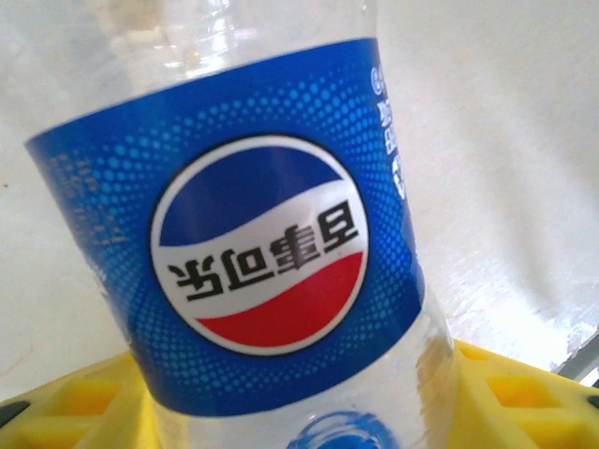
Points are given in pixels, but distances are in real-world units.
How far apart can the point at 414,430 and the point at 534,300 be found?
113mm

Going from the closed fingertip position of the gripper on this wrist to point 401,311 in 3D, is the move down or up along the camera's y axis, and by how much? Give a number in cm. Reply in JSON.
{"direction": "up", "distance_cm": 2.0}

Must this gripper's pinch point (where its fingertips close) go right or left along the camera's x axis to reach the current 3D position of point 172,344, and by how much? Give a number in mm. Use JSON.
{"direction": "left", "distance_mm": 21}

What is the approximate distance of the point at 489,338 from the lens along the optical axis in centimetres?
14.7

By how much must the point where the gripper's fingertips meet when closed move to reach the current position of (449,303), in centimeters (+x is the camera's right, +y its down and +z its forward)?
(5.4, -0.5, 4.2)

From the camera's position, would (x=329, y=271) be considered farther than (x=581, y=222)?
No

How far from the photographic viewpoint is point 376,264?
2.38 inches

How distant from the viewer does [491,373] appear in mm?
71

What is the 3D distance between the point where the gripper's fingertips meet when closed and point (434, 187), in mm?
71

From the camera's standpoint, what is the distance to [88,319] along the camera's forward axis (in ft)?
0.31

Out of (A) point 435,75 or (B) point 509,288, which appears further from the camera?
(B) point 509,288

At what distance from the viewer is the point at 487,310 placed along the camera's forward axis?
0.471 feet

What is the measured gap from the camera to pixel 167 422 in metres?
0.07

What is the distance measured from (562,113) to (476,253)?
63 mm

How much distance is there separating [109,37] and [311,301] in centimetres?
7.5

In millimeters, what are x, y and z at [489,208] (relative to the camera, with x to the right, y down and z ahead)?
(70, -6, 134)

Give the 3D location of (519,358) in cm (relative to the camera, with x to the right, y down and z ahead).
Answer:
(9.4, 5.8, 15.6)

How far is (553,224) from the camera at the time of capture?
0.483 ft

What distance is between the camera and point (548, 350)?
0.16 meters

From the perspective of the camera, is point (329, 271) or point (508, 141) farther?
point (508, 141)

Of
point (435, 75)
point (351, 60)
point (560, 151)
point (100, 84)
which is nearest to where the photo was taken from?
point (351, 60)

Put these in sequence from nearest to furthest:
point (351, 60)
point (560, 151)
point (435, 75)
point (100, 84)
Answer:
point (351, 60)
point (100, 84)
point (435, 75)
point (560, 151)

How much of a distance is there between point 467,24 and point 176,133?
0.11 meters

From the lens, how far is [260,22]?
0.306ft

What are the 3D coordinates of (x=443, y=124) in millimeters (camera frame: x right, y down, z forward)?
(47, -33, 120)

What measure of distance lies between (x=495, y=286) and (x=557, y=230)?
0.04 meters

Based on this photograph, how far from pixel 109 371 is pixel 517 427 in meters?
0.07
